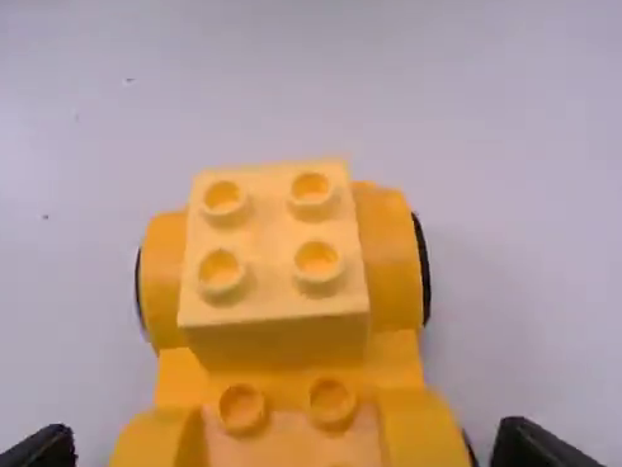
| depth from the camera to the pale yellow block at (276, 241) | 0.088 metres. |
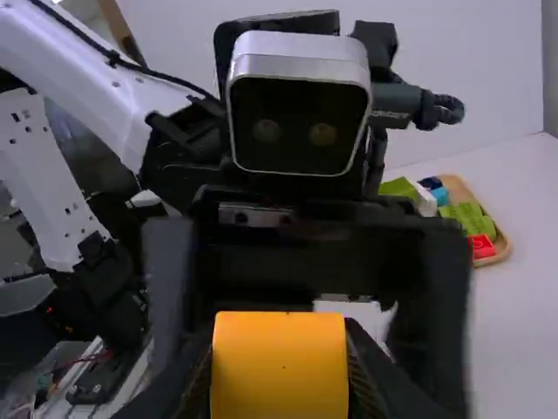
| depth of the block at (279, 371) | 0.077 metres. |
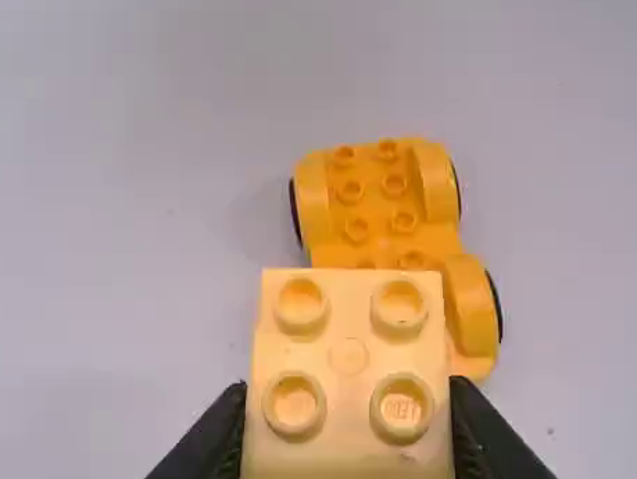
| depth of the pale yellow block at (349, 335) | 0.091 metres. |
